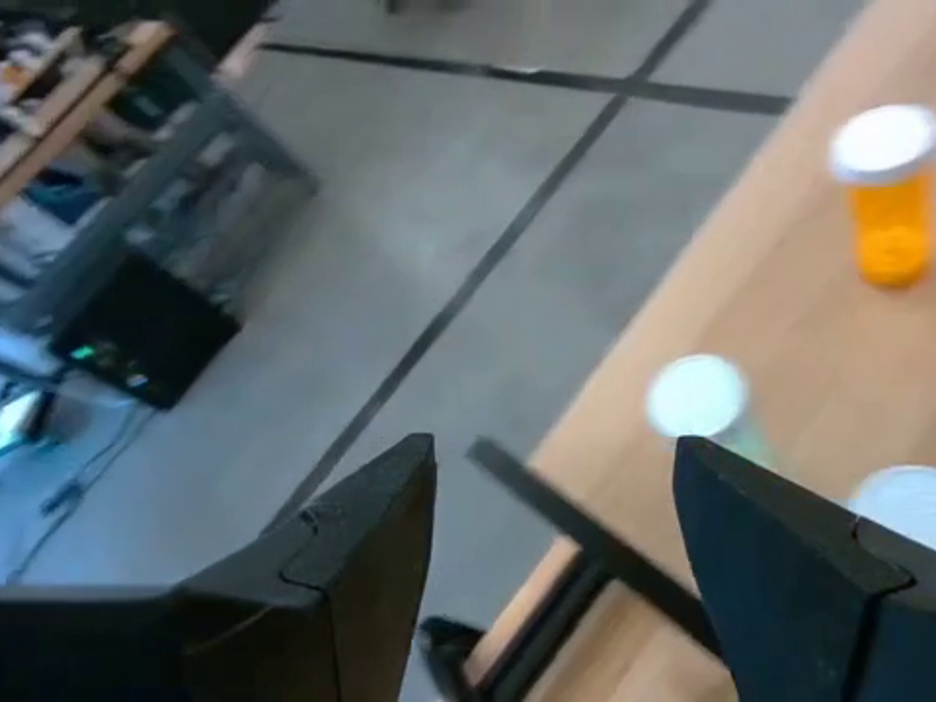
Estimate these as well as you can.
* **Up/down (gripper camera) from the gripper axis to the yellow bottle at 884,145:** up
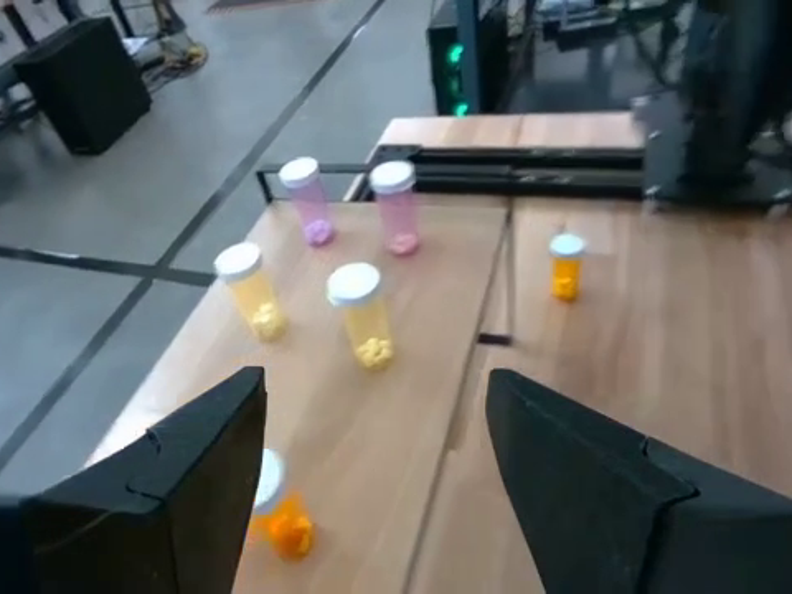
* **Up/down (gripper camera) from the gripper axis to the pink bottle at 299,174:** up
